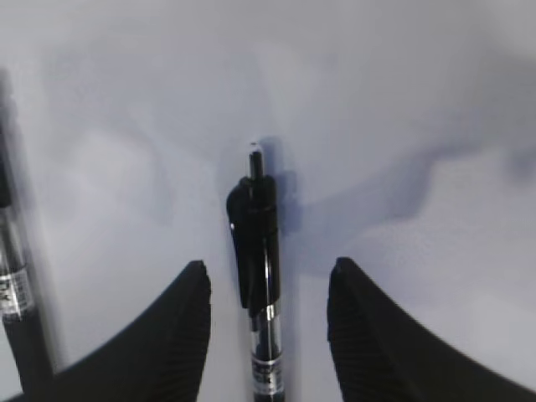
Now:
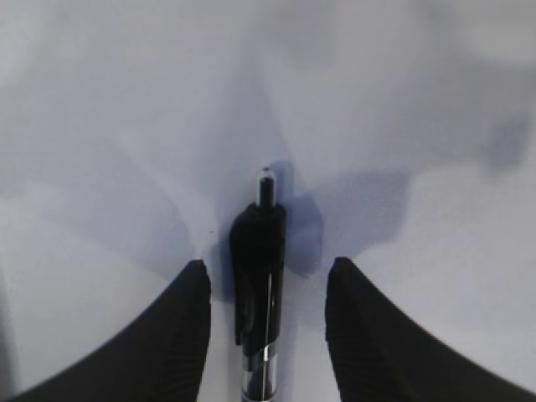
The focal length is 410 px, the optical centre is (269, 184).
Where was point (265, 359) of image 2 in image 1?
[269, 319]
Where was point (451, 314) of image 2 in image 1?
[451, 282]
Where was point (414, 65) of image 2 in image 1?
[385, 38]
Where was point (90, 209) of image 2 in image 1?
[110, 186]
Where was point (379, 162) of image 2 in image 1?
[362, 132]
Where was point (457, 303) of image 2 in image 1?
[456, 270]
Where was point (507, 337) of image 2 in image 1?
[514, 307]
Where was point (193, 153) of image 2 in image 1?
[191, 132]
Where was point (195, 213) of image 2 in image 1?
[198, 187]
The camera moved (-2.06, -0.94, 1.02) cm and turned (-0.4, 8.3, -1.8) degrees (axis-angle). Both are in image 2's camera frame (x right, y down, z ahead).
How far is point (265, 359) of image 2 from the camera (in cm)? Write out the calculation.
In image 1: (269, 319)
Lens distortion: small
Corrected for the turn = (269, 319) rotated by (0.4, -8.3, 1.8) degrees = (205, 316)
Parallax in x = 205 − 265 = -60 px
Pixels from centre = 205 − 269 = -64 px
Depth = (focal length × move right − pixels from centre × move ahead) / parallax = (410 × (-2.06) − (-64) × 1.02) / (-60) = (-844.6 − (-65.28)) / (-60) = -779.32 / (-60) = 13.0 cm
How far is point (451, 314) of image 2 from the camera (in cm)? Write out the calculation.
In image 1: (451, 282)
Lens distortion: small
Corrected for the turn = (451, 282) rotated by (0.4, -8.3, 1.8) degrees = (381, 279)
Parallax in x = 381 − 451 = -70 px
Pixels from centre = 381 − 269 = 112 px
Depth = (focal length × move right − pixels from centre × move ahead) / parallax = (410 × (-2.06) − 112 × 1.02) / (-70) = (-844.6 − 114.24) / (-70) = -958.84 / (-70) = 13.7 cm
